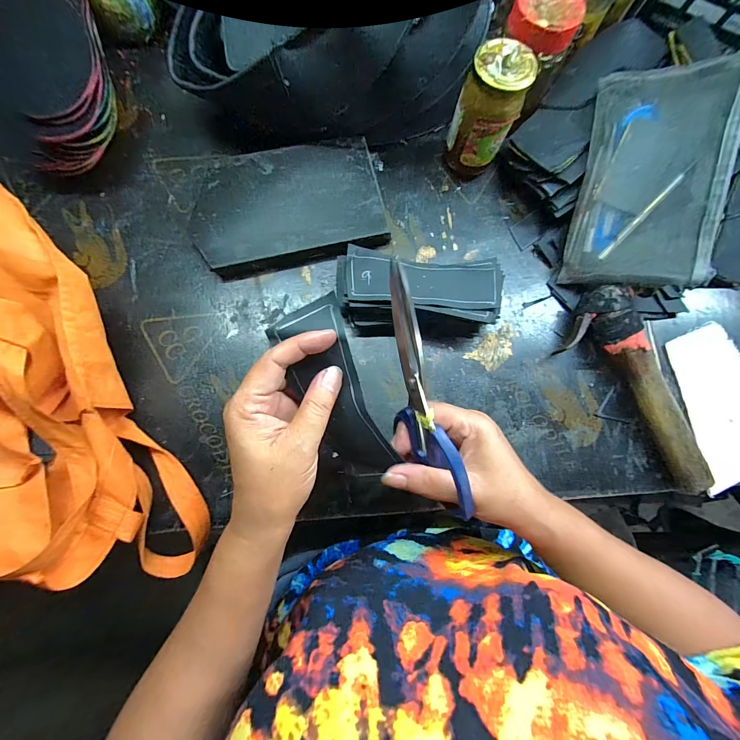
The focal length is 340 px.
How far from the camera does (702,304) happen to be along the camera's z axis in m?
0.391

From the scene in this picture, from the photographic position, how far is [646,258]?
34.1cm

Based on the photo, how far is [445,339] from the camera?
1.214ft

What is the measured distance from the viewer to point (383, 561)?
11.92 inches

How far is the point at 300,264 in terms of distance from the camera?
376 mm

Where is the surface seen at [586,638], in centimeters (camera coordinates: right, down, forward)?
(12.1, 14.9, 18.7)

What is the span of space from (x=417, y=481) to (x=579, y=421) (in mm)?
220

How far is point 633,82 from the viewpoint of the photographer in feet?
1.095

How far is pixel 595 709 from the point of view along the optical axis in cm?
15.9

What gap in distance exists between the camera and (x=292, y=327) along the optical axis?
0.237m

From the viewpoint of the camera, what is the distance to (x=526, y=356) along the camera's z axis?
0.370m

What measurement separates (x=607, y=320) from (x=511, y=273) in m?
0.110

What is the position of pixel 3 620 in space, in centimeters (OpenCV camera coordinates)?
(-103.0, 70.4, 94.3)

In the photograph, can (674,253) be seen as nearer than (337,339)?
No

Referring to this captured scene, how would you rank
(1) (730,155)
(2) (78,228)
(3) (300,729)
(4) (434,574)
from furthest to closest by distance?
(2) (78,228) > (1) (730,155) > (4) (434,574) > (3) (300,729)

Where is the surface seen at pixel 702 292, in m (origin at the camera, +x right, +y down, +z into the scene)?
(0.388, -0.090, 0.392)

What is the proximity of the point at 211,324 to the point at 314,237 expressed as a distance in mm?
146

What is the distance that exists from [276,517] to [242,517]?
2.2cm

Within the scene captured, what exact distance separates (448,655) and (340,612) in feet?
0.278

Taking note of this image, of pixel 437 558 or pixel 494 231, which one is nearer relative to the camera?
pixel 437 558

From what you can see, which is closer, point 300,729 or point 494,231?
point 300,729

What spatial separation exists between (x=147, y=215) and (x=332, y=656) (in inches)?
17.97

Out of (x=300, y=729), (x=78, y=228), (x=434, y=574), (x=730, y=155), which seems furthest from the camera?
(x=78, y=228)
